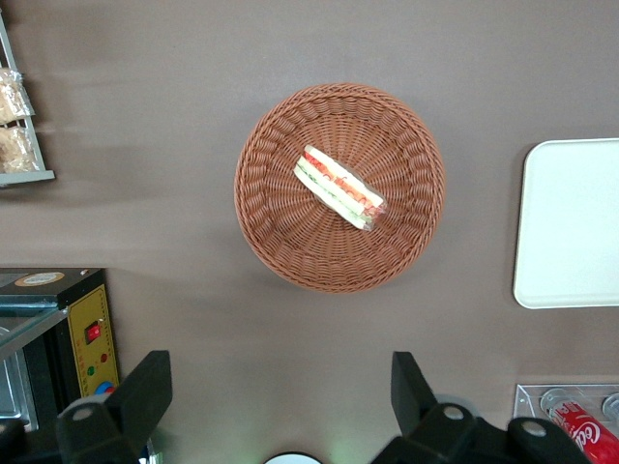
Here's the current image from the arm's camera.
how far away is point column 453, row 201 from point column 486, row 398
In centimetres, please. A rough figure will do.
=> 36 centimeters
How far away from the viewer does point column 105, row 67 sit, in centimetres? A rough figure will do.
=> 54 centimeters
Point column 105, row 67 from point column 282, row 63, distance, in centimetres? A rough figure will do.
=> 26 centimeters
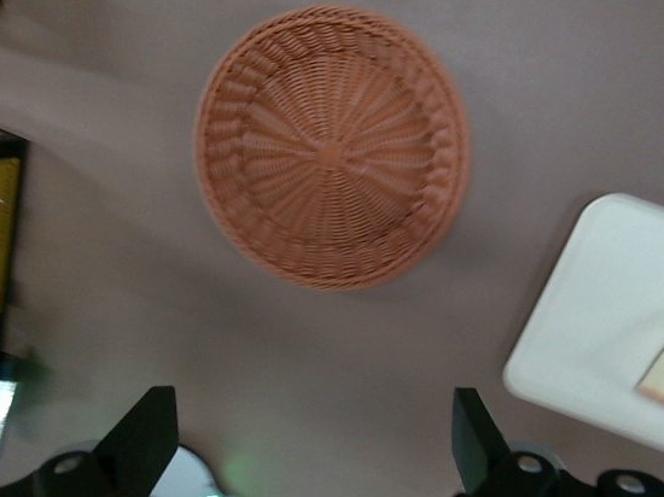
how far away is point column 640, row 264 from point column 86, row 124
In centimetres, please. A rough figure will do.
=> 68 centimeters
How far away from the viewer does point column 249, row 39 sit, in centimetres? A rough figure will do.
=> 47 centimeters
Point column 359, row 279 from point column 367, row 204, distance, in centimetres? A rough figure will do.
=> 9 centimeters
